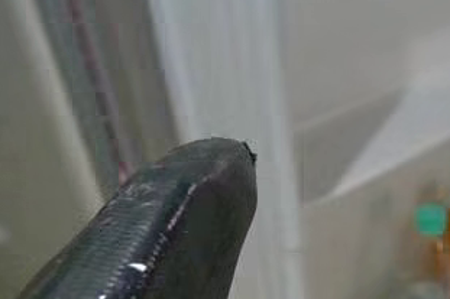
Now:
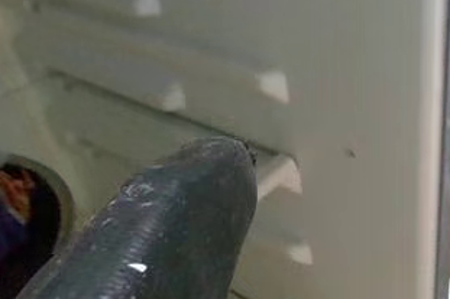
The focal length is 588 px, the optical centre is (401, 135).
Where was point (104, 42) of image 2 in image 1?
out of view
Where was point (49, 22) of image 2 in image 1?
out of view
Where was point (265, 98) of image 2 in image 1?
out of view
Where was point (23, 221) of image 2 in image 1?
out of view
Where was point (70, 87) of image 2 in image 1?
out of view
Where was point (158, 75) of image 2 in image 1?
out of view
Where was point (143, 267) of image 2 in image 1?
on the gripper
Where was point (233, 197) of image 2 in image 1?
on the gripper
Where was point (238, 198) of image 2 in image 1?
on the gripper
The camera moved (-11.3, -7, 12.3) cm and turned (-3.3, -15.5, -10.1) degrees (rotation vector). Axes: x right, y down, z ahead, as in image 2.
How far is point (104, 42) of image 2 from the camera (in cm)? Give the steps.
In image 1: out of view, so can't triangulate
Depth by eye ≈ 36.2 cm
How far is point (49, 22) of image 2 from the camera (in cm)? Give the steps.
In image 1: out of view, so can't triangulate
Depth by eye ≈ 37.9 cm
